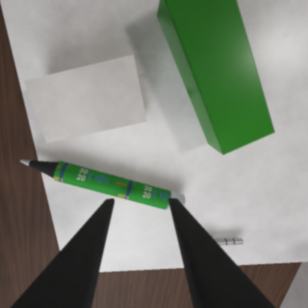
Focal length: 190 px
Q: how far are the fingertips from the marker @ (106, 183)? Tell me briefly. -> The straight-line distance between the gripper tips and the marker @ (106, 183) is 4.8 cm.
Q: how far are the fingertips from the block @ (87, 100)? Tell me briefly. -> The straight-line distance between the gripper tips and the block @ (87, 100) is 7.5 cm.
